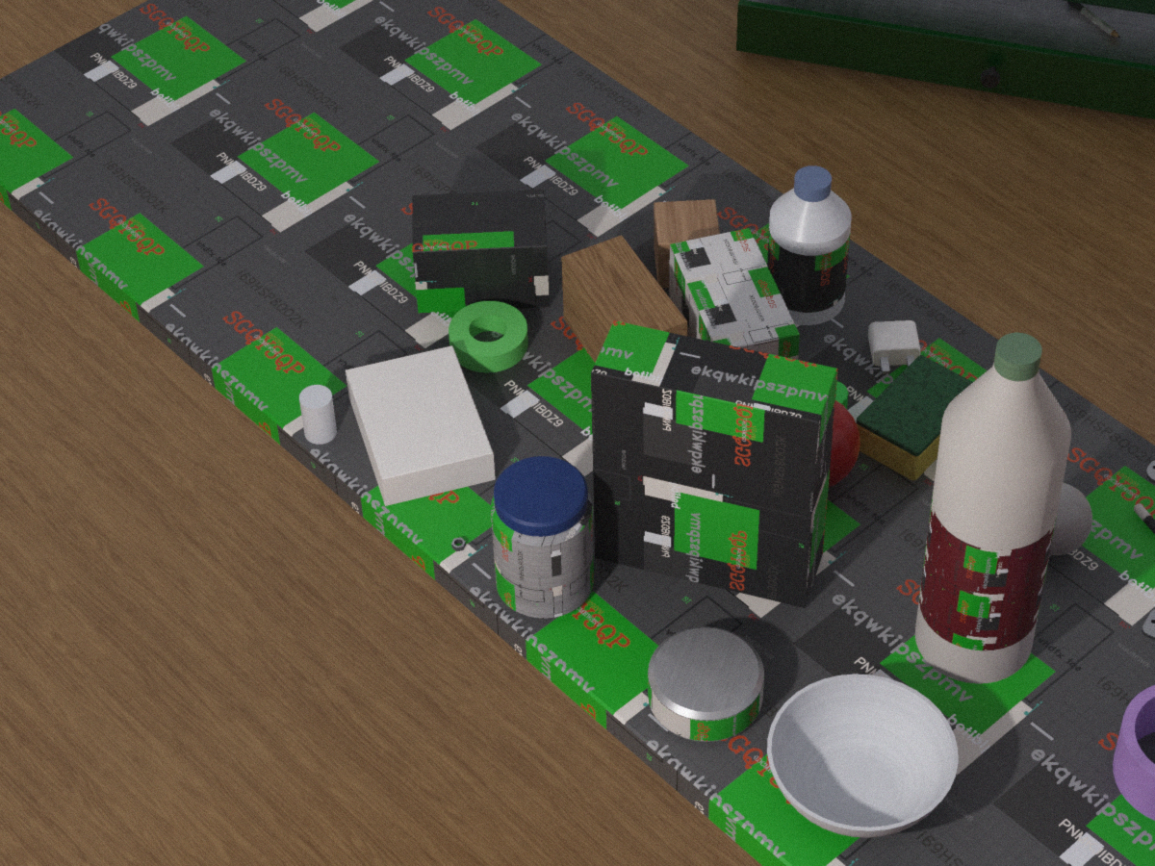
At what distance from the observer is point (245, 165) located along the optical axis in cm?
226.3

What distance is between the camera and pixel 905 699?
1801 millimetres

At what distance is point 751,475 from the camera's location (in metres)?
1.815

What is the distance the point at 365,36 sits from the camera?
93.91 inches

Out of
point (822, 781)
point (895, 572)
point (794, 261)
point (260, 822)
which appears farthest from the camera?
point (260, 822)

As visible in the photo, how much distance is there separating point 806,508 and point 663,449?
0.368 ft

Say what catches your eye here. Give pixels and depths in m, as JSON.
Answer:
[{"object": "bottle", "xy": [992, 519], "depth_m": 1.718}]

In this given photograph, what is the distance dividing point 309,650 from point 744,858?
0.568 m

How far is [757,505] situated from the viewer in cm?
183.7

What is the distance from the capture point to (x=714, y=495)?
1.843m

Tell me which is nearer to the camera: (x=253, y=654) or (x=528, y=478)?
(x=528, y=478)

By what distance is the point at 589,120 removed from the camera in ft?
7.531

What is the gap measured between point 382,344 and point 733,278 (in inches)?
11.95

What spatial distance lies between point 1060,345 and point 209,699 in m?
1.171

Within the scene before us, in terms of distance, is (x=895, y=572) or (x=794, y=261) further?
(x=794, y=261)

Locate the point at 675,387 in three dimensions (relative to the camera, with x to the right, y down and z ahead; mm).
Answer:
(69, -33, 1777)

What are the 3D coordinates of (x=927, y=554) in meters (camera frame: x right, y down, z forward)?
(0.253, 0.088, 1.807)

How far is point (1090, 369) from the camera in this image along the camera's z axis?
3.169 metres
